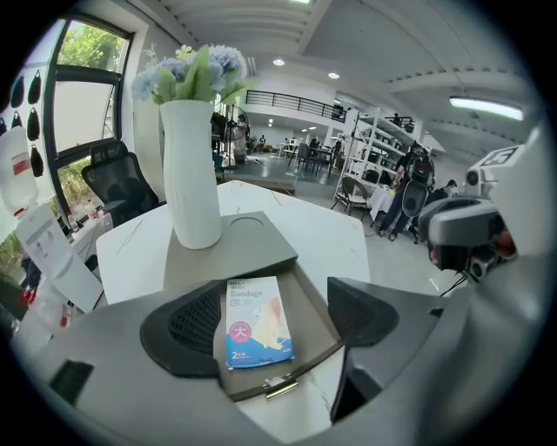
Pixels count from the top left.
Question: Hey, which is nearer the camera, the small package at (256, 324) or the spot at (362, 213)? Format: JSON
Answer: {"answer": "small package at (256, 324)"}

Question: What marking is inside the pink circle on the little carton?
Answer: It has a white Chinese character, 大, inside the pink circle.

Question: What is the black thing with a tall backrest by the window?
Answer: An office chair

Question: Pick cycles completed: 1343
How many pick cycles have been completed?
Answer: 1343 pick cycles

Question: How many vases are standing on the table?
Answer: Just one

